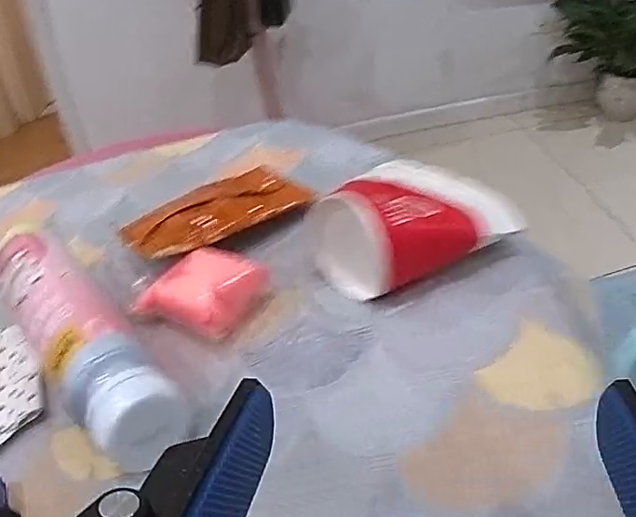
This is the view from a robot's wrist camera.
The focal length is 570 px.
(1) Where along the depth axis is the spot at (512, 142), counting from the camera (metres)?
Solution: about 1.784 m
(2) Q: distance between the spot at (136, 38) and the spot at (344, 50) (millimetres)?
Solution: about 670 mm
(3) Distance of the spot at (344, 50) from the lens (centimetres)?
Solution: about 176.9 cm
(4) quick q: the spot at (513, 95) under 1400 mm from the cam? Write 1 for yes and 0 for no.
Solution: 0
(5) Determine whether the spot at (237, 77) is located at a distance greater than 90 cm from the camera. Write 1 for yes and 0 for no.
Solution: 1
